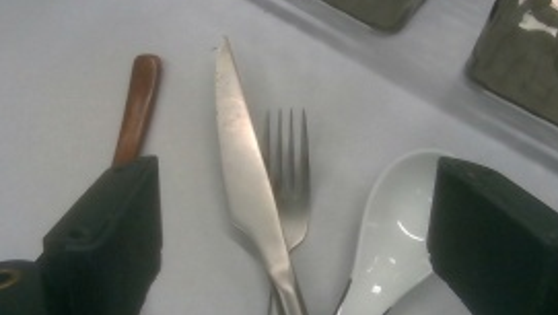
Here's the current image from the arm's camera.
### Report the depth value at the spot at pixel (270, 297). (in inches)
7.4 inches

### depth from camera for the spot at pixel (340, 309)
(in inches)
6.8 inches

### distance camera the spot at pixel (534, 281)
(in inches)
2.8 inches

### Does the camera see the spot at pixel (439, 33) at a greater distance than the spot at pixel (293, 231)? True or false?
true

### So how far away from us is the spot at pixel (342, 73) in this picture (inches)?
9.4 inches

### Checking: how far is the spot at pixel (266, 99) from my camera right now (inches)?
9.2 inches

